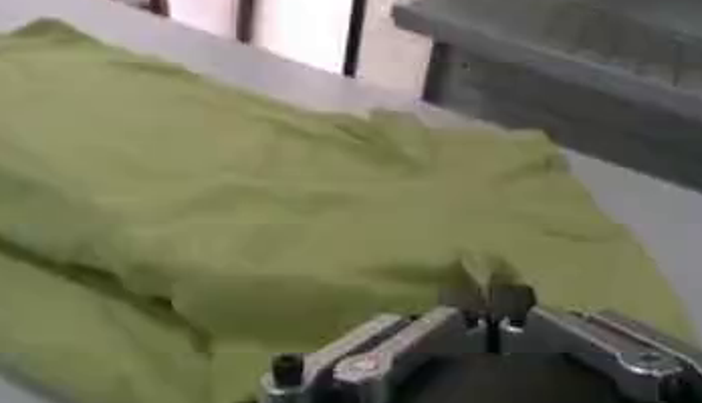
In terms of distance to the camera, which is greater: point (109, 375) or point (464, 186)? point (464, 186)
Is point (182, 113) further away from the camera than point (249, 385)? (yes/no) yes
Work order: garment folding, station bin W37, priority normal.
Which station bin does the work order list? The work order lists station bin W37.
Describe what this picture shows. A metal gripper is pinching a piece of wrinkled green fabric that is spread over a pale surface.
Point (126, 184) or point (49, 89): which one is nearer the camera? point (126, 184)
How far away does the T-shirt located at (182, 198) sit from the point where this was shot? about 387 mm
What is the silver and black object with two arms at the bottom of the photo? It is a robot gripper.
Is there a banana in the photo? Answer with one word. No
